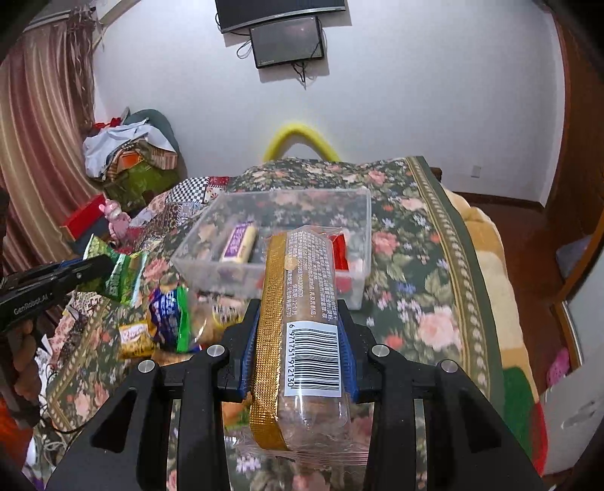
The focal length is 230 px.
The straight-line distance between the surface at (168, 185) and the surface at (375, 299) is 167 cm.
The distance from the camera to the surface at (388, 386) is 6 cm.
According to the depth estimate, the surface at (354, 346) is 8 cm from the camera.
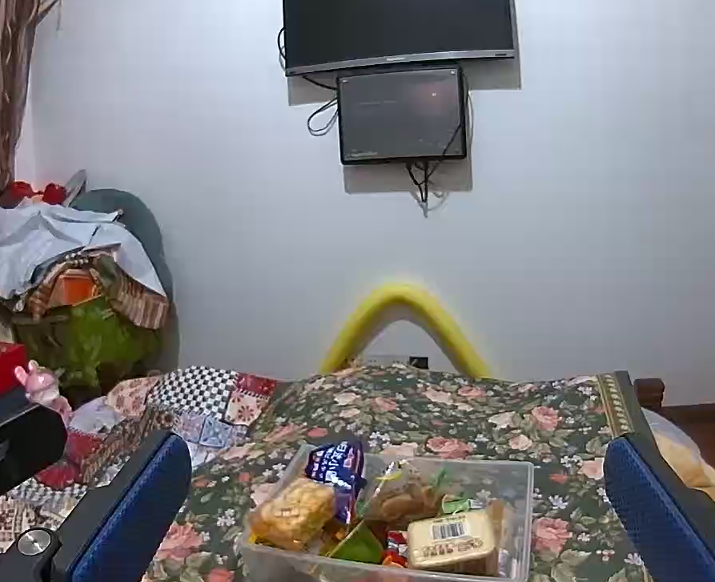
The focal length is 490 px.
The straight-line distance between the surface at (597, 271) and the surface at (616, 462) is 154 cm.
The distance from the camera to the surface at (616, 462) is 10 cm.
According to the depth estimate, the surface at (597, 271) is 147 cm from the camera.
